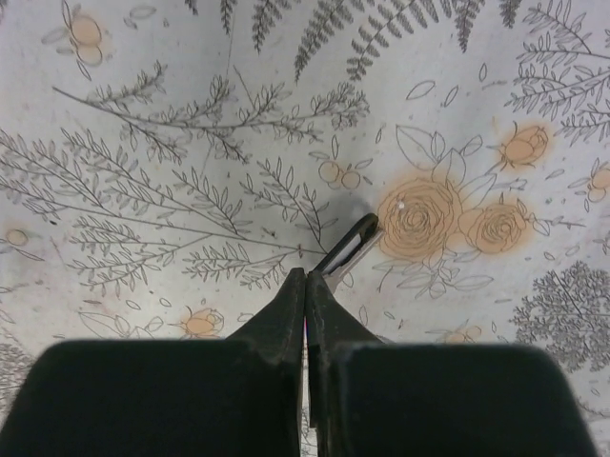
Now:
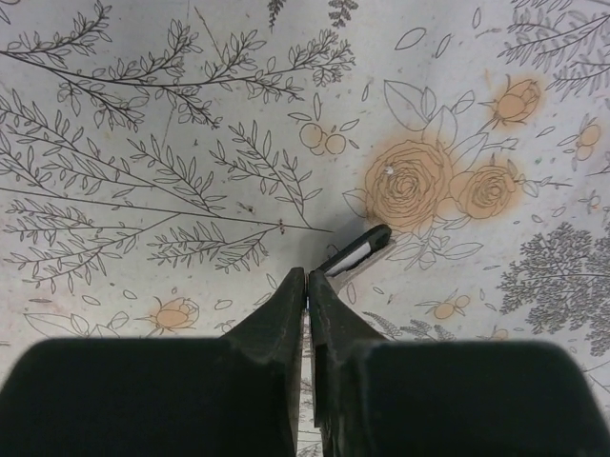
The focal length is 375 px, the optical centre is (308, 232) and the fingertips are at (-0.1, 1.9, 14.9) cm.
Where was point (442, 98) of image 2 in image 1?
[451, 142]
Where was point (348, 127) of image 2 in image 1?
[362, 165]
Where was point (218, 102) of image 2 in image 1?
[249, 142]
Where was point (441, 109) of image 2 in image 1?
[450, 152]
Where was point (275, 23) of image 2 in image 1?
[300, 78]
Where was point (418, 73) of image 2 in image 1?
[428, 120]
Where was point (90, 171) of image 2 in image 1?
[140, 196]
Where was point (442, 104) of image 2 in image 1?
[451, 147]
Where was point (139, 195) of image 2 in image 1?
[179, 217]
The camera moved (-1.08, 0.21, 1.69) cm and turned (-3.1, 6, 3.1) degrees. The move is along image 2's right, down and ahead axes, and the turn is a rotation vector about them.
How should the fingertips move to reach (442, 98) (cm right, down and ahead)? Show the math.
In image 1: (451, 142)
Lens distortion: small
With the camera's turn undone = (451, 142) rotated by (3.1, -6, -3.1) degrees = (404, 117)
Parallax in x = 404 - 442 = -38 px
Pixels from centre = 404 - 308 = 96 px
Depth = (focal length * move right - pixels from centre * move ahead) / parallax = (375 * (-1.08) - 96 * 1.69) / (-38) = (-405 - 162.24) / (-38) = -567.24 / (-38) = 14.9 cm
Right of the camera = (x - centre x) * depth / focal length = (442 - 308) * 14.9 / 375 = 5.3 cm
Down from the camera = (y - centre y) * depth / focal length = (98 - 232) * 14.9 / 375 = -5.3 cm
From the fingertips = (right, down, depth) - fingertips = (5.3, -5.3, 14.9) - (-0.1, 1.9, 14.9) = (5.4, -7.2, 0.0) cm
Would the fingertips close on that exact spot? no
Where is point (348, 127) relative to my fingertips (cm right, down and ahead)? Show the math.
In image 1: (362, 165)
Lens distortion: small
With the camera's turn undone = (362, 165) rotated by (3.1, -6, -3.1) degrees = (319, 143)
Parallax in x = 319 - 348 = -29 px
Pixels from centre = 319 - 308 = 11 px
Depth = (focal length * move right - pixels from centre * move ahead) / parallax = (375 * (-1.08) - 11 * 1.69) / (-29) = (-405 - 18.59) / (-29) = -423.59 / (-29) = 14.6 cm
Right of the camera = (x - centre x) * depth / focal length = (348 - 308) * 14.6 / 375 = 1.6 cm
Down from the camera = (y - centre y) * depth / focal length = (127 - 232) * 14.6 / 375 = -4.1 cm
From the fingertips = (right, down, depth) - fingertips = (1.6, -4.1, 14.6) - (-0.1, 1.9, 14.9) = (1.7, -6.0, -0.3) cm
Would the fingertips close on that exact spot? no
